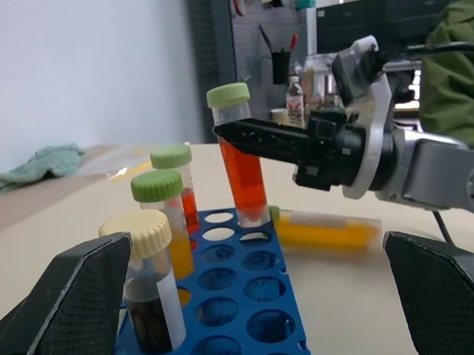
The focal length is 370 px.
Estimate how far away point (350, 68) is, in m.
0.268
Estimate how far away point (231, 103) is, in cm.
27.1
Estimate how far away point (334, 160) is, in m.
0.270
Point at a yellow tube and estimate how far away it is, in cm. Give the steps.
Pixel: (321, 234)
Opposite edges: (321, 250), (326, 214)
Size in pixels = √((326 − 321)² + (250 − 214)²) = 36 px
Real size ≈ 3.5 cm
Depth = focal length × real size ÷ size in pixels = 370 × 3.5 ÷ 36 = 36.0 cm
